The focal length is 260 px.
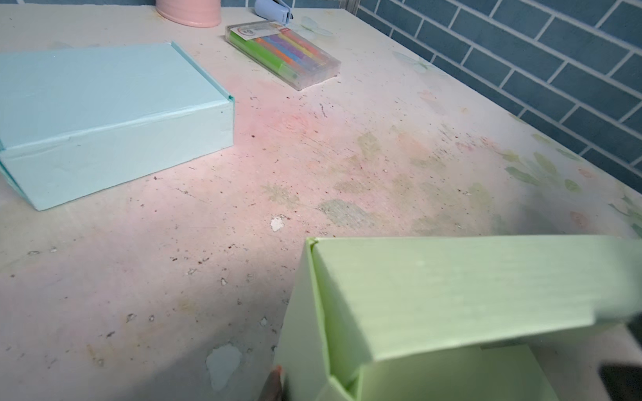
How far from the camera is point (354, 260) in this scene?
0.267 ft

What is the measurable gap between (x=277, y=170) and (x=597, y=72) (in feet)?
1.98

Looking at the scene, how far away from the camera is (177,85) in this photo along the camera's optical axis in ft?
0.72

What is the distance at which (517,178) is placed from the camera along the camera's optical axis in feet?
1.25

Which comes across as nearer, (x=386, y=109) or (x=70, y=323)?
(x=70, y=323)

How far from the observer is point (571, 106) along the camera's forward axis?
1.795 feet

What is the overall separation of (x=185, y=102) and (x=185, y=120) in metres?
0.01

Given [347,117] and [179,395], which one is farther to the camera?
[347,117]

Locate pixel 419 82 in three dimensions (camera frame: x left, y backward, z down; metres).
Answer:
(-0.177, -0.520, -0.198)

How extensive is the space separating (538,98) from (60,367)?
0.77m

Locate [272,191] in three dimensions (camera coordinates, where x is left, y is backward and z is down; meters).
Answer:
(0.044, -0.232, -0.006)

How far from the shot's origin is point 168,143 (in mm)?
203

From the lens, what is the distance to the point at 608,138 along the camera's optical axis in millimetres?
528

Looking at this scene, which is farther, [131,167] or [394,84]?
[394,84]

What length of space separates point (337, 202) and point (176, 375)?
0.17 metres

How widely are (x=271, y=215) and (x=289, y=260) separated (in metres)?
0.04

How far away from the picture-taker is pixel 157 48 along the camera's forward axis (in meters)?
0.25

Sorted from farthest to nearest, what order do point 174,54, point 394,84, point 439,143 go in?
1. point 394,84
2. point 439,143
3. point 174,54

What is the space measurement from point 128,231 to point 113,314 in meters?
0.05

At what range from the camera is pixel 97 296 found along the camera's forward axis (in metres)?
0.14

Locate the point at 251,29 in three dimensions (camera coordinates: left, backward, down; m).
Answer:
(0.103, -0.400, -0.228)

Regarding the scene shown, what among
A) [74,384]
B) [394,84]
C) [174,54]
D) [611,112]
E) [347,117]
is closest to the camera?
[74,384]

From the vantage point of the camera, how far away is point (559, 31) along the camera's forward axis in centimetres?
52.9
